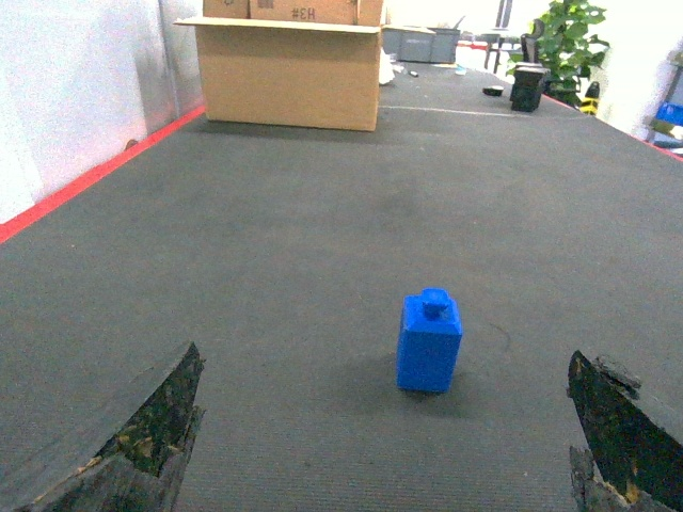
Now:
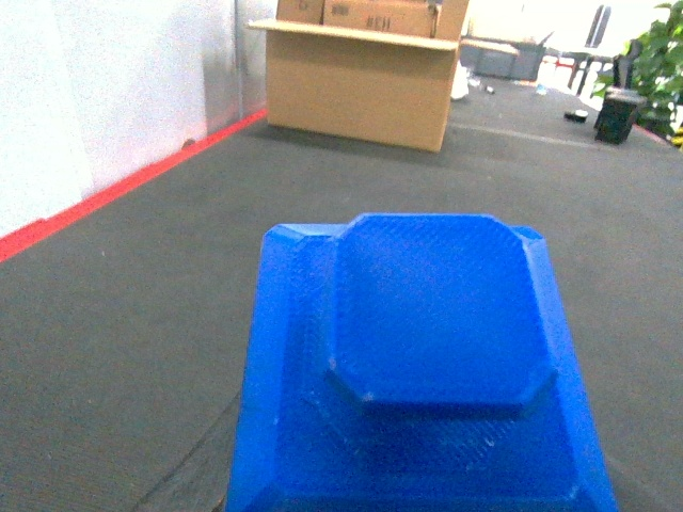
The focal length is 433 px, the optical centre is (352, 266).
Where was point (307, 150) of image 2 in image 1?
[250, 140]
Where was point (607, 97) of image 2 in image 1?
[517, 70]
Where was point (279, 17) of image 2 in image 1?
[205, 14]
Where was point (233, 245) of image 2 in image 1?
[197, 226]
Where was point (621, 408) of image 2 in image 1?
[548, 307]
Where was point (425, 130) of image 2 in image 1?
[359, 112]
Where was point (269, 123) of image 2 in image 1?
[208, 118]
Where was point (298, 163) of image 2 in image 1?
[243, 152]
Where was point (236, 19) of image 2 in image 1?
[162, 22]
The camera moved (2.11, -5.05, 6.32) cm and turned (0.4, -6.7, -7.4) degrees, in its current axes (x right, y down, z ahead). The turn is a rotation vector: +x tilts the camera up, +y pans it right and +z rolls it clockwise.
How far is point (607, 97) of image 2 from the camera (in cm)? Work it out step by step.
Match in image 1: (517, 70)
Lens distortion: small
With the camera's turn undone = (517, 70) rotated by (-0.4, 6.7, 7.4) degrees = (603, 90)
Disparity in y = 90 - 97 = -7 px, too small to triangulate
Estimated depth ~ 138.0 cm
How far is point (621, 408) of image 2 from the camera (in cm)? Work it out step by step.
Match in image 1: (548, 307)
Lens distortion: small
With the camera's turn undone = (548, 307) rotated by (-0.4, 6.7, 7.4) degrees = (605, 343)
Disparity in y = 343 - 408 = -65 px
Pixels from centre = 343 - 266 = 77 px
Depth = (focal length * move down - pixels from centre * move ahead) / disparity = (433 * (-5.05) - 77 * 6.32) / (-65) = (-2186.65 - 486.64) / (-65) = -2673.29 / (-65) = 41.1 cm
